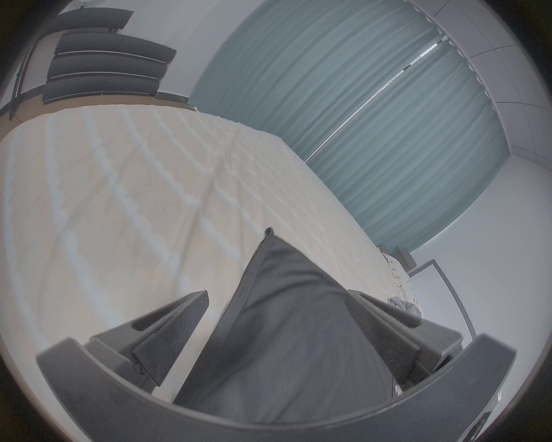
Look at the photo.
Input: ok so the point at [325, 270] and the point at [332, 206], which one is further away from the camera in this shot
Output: It would be the point at [332, 206].
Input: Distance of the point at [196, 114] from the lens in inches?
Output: Depth: 14.8 inches.
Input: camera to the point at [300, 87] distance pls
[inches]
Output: Around 43.1 inches.
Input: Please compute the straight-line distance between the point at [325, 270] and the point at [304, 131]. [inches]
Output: I get 53.4 inches.
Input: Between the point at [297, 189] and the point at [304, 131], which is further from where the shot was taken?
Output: The point at [304, 131] is deeper.
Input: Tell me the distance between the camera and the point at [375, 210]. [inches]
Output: Looks like 54.8 inches.
